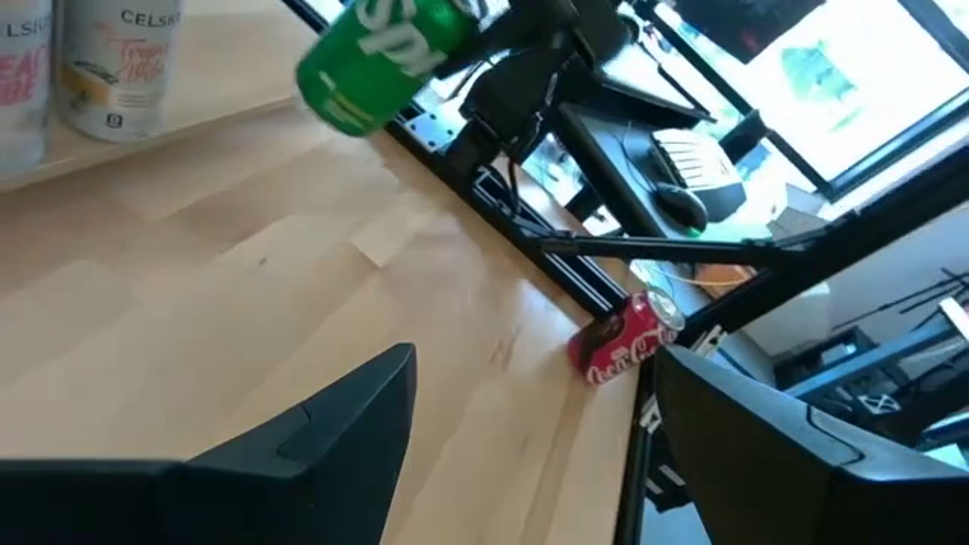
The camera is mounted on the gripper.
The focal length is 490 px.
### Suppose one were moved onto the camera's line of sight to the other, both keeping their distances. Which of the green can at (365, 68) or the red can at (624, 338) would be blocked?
the red can

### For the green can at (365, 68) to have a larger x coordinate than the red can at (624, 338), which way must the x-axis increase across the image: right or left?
left

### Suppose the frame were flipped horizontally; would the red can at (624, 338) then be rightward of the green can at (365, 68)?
no

